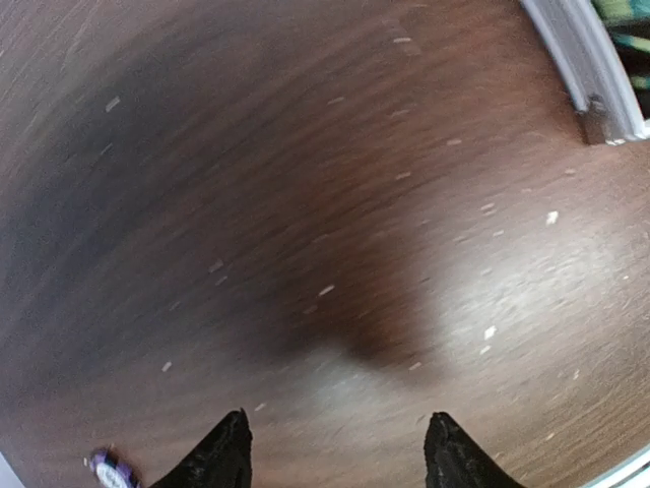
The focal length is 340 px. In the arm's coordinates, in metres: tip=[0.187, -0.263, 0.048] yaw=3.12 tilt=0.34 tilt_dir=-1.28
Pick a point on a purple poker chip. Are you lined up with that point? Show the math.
Purple poker chip: at (114, 473)
Spot straight below the gripper: (347, 376)
Gap right in the image ~ -0.146 m
Gap up in the image ~ -0.093 m
Image right, in the arm's axes = (cos(yaw), sin(yaw)) = (cos(3.12), sin(3.12)) = (-1.000, 0.022)
Image up, in the arm's axes = (-sin(yaw), cos(yaw)) = (-0.022, -1.000)
Move = gap right * image right + gap up * image up = -0.146 * (-1.000, 0.022) + (-0.093) * (-0.022, -1.000) = (0.148, 0.090) m
Goal = tip + move = (0.187, -0.263) + (0.148, 0.090) = (0.335, -0.173) m
Distance to move = sqrt(0.148**2 + 0.090**2) = 0.173 m
Lined up (within 0.02 m)? 0.173 >= 0.02, so no
